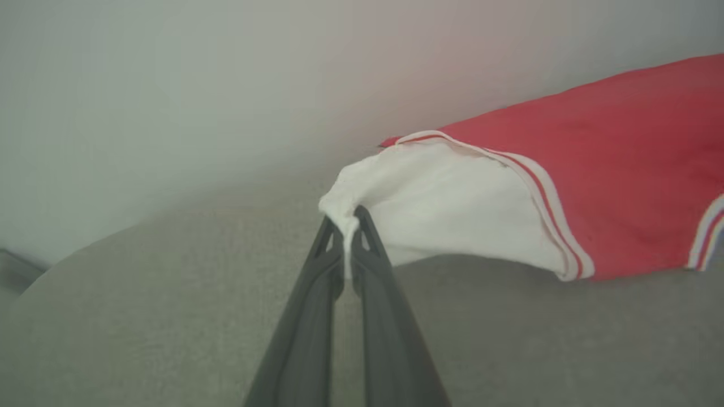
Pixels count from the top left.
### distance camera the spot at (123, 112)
36.4 cm

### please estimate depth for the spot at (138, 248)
26.4 cm

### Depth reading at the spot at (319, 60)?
36.0 cm

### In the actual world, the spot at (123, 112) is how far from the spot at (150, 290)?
28.6 cm

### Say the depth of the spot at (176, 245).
25.3 cm

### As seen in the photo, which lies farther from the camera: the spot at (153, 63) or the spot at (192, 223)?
The spot at (153, 63)

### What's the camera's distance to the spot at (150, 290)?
21.8 cm

